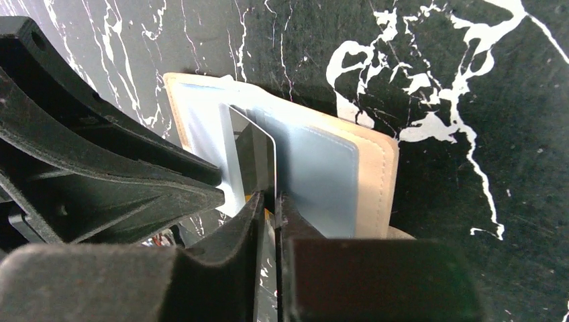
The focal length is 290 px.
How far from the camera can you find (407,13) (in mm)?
89

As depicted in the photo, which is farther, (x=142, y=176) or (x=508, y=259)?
(x=142, y=176)

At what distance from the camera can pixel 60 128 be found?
0.362ft

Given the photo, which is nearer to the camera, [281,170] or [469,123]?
[469,123]

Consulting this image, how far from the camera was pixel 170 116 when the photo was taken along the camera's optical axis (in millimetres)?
222

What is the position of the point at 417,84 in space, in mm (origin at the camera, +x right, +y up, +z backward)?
(44, 27, -97)

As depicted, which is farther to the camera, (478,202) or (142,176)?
(142,176)

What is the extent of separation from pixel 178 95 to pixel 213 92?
3.9cm

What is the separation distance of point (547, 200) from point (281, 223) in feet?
0.273

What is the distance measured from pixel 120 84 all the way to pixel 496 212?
28.0 cm

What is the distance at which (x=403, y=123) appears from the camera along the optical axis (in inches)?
4.21

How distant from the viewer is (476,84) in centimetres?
8.7

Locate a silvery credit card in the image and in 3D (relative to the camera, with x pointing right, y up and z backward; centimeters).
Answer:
(253,151), at (-1.6, 0.6, -14.9)

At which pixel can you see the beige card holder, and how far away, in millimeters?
(372, 182), 103 millimeters

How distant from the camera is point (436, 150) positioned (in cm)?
10.4

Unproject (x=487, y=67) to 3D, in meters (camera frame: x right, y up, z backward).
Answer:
(0.058, 0.028, -0.083)

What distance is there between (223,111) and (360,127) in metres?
0.080

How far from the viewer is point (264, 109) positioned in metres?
0.136

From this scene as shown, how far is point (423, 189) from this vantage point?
0.375ft
